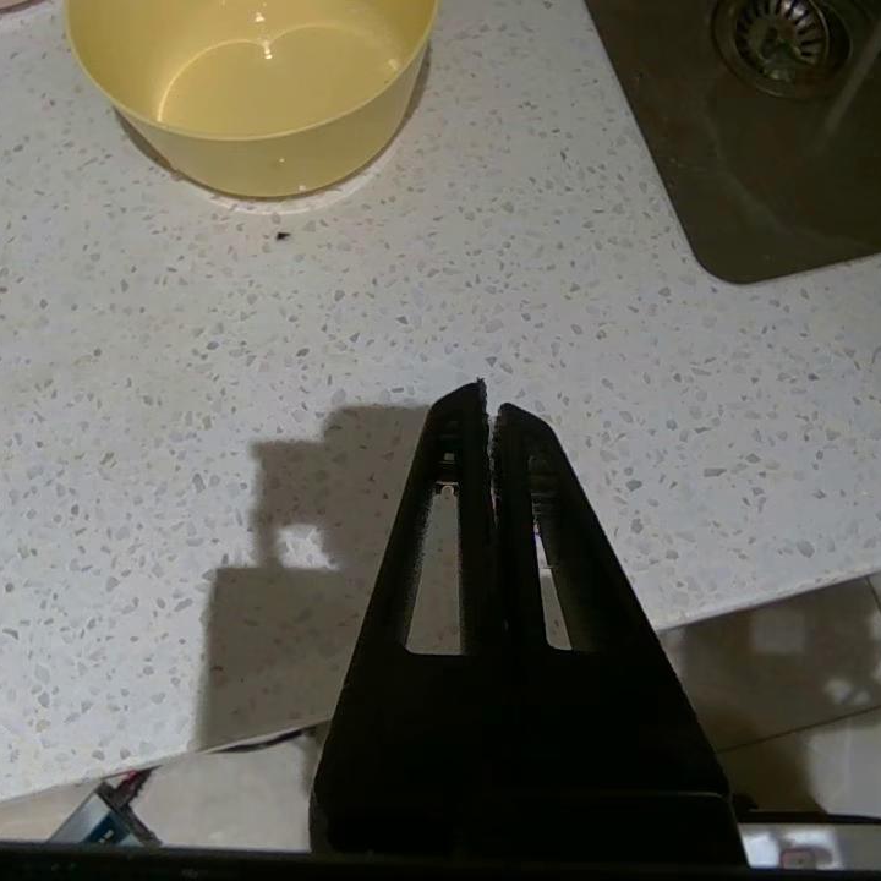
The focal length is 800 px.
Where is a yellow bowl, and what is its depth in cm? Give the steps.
Position in the image: (260, 87)
Edge pixels: (109, 98), (409, 98)
Apparent size = 409 - 109 = 300 px
Physical size ~ 10.2 cm
Depth = focal length * physical size / apparent size = 800 * 10.2 / 300 = 27.2 cm
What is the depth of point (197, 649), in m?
0.235
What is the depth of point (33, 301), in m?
0.273
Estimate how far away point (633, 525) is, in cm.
24.2
